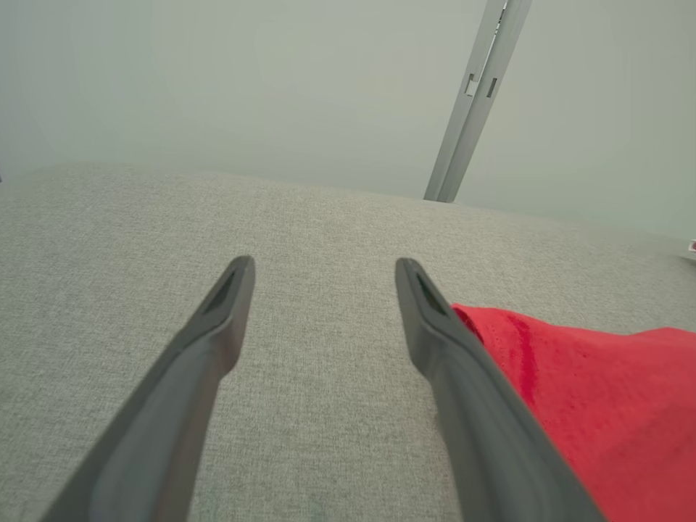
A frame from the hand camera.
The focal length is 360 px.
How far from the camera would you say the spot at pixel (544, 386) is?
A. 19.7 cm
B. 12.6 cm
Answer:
A
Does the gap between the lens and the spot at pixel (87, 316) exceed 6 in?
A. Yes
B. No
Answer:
A
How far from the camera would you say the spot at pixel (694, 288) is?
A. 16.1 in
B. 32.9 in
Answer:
A
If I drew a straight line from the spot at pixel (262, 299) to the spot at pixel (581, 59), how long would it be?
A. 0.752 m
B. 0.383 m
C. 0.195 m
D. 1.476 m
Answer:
A
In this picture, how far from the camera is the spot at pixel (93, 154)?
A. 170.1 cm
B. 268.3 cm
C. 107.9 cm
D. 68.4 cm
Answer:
D
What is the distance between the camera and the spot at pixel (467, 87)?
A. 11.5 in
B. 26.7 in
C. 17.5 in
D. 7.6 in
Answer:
B
